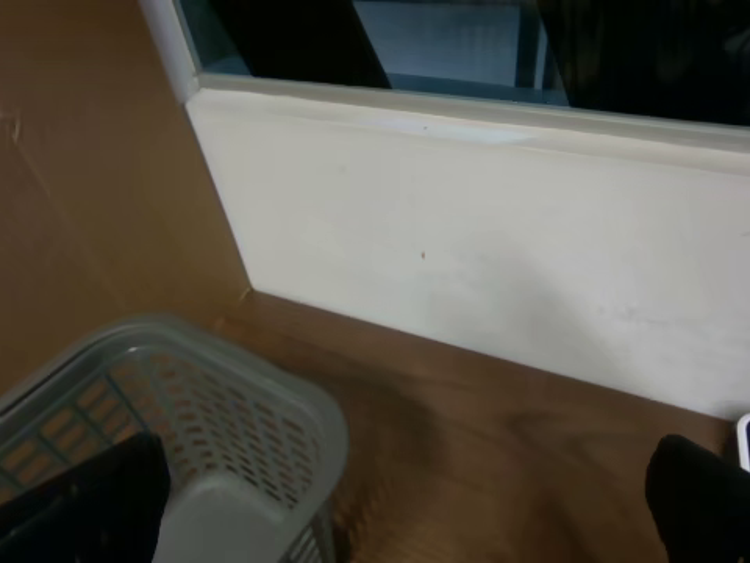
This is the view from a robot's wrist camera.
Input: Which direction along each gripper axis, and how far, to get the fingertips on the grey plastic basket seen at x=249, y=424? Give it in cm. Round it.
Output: 15 centimetres to the left; 28 centimetres down; 32 centimetres forward
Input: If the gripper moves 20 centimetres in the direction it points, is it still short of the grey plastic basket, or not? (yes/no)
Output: yes
